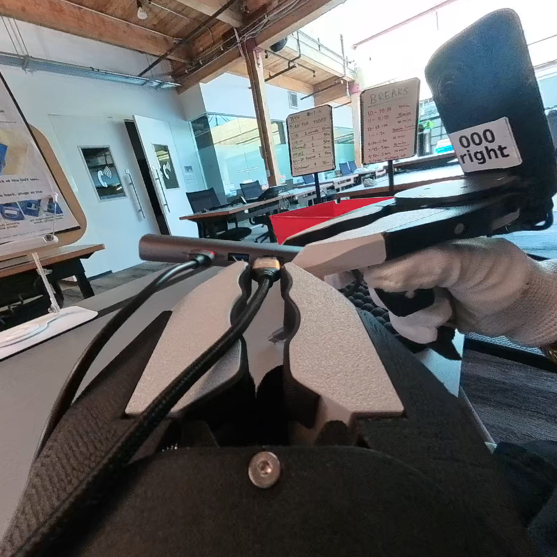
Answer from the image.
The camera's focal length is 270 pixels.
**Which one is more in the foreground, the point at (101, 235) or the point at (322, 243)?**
the point at (322, 243)

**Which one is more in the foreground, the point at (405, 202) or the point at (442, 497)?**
the point at (442, 497)

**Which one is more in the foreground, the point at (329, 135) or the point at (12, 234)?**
the point at (12, 234)

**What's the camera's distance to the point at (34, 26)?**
3474 millimetres

